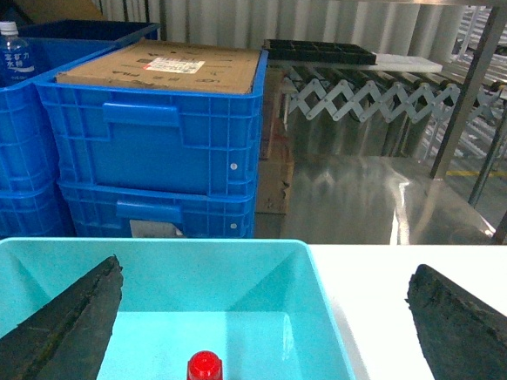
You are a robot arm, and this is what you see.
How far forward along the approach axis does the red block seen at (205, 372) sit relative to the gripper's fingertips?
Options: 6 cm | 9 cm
9 cm

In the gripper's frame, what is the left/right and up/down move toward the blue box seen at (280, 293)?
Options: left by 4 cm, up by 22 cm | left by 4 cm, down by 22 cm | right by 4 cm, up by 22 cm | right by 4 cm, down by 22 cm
right by 4 cm, down by 22 cm

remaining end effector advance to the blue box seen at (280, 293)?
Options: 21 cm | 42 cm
21 cm

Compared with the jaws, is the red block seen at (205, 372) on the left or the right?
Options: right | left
left

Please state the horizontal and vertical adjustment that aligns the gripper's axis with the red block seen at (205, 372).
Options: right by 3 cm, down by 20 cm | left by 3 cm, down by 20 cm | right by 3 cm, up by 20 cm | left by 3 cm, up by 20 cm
left by 3 cm, down by 20 cm

